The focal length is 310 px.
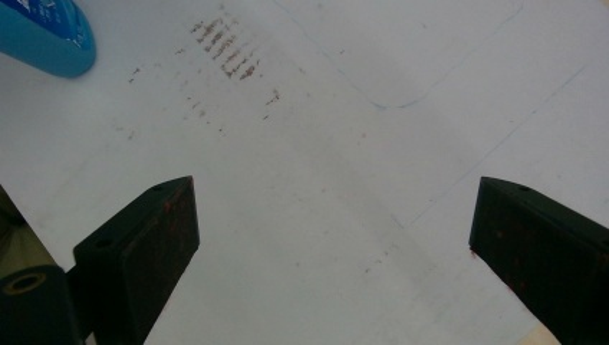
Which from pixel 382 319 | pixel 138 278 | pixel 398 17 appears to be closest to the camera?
pixel 138 278

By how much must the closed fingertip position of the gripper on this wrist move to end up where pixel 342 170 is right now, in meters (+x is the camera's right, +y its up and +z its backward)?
(0.021, 0.008, -0.125)

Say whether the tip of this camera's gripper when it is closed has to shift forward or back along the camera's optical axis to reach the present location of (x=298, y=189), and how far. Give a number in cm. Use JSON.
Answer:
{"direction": "forward", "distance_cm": 12.5}

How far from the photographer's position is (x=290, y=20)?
0.831 ft

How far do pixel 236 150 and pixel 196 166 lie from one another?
0.034 meters

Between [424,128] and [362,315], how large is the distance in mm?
146

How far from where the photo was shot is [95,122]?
0.255m

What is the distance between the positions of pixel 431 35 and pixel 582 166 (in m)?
0.147

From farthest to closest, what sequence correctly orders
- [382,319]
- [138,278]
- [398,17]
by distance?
[398,17] → [382,319] → [138,278]

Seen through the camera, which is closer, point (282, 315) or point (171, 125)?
point (282, 315)

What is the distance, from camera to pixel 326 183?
0.237 m

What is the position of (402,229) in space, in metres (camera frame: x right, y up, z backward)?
(0.073, -0.042, -0.230)

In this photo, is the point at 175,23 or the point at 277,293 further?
the point at 175,23

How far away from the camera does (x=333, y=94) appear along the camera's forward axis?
0.244 m

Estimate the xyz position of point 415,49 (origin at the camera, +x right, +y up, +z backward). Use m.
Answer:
(0.088, 0.096, -0.243)

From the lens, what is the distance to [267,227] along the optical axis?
9.29 inches

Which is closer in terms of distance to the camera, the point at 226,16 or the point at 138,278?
the point at 138,278

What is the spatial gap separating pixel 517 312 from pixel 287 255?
16.8cm

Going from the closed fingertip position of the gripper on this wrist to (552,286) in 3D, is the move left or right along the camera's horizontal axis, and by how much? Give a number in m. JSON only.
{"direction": "right", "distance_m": 0.045}

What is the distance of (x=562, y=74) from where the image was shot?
23.4cm

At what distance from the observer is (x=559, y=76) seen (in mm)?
234

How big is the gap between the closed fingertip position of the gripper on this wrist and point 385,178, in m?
0.133

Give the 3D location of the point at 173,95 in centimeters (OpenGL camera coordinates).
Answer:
(-10.6, 6.2, -25.3)

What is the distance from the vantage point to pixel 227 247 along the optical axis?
0.236 metres

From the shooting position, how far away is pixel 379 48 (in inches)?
9.66

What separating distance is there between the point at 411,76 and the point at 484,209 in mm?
178

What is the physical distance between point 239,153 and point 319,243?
0.304 feet
